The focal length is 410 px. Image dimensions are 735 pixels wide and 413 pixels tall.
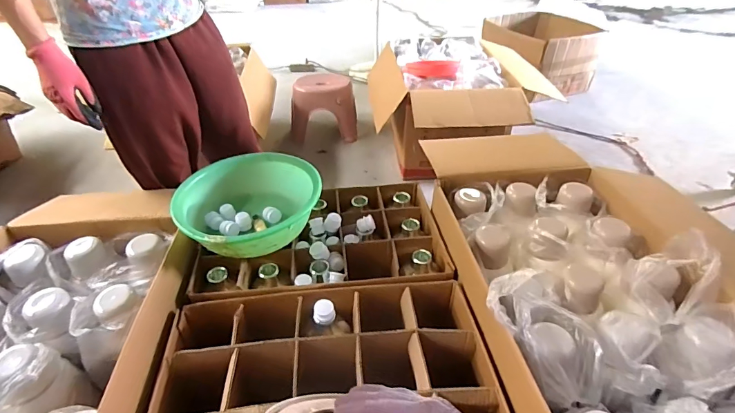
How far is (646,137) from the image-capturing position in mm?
2107

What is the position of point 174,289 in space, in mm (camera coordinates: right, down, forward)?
(-418, 180, 860)

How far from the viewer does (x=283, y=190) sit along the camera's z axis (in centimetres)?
111.3

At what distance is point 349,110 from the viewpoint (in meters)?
2.073

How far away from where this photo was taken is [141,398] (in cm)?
68.2

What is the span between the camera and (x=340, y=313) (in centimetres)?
87.0

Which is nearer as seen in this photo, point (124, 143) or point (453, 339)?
point (453, 339)

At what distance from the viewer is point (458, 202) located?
3.466ft

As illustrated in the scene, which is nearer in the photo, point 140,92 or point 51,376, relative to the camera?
point 51,376

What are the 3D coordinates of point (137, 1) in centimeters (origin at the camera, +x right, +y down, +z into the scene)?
(-50.1, -44.7, 84.9)

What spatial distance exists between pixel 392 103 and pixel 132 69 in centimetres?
100.5

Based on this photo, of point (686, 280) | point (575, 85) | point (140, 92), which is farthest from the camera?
point (575, 85)

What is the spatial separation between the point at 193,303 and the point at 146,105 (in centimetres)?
50.2

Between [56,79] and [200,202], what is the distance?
41.3 cm

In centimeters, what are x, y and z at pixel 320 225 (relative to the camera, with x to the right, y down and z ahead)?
(-12.0, 4.8, 103.4)

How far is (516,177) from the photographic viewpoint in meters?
1.099

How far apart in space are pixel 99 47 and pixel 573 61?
2.442 m

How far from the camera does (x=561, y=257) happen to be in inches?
36.58

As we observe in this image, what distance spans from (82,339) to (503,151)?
43.21 inches

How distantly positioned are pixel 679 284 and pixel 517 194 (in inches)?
14.79

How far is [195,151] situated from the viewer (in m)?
1.147

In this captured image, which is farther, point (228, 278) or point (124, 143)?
point (124, 143)

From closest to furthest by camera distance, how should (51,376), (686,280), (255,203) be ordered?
(51,376) → (686,280) → (255,203)
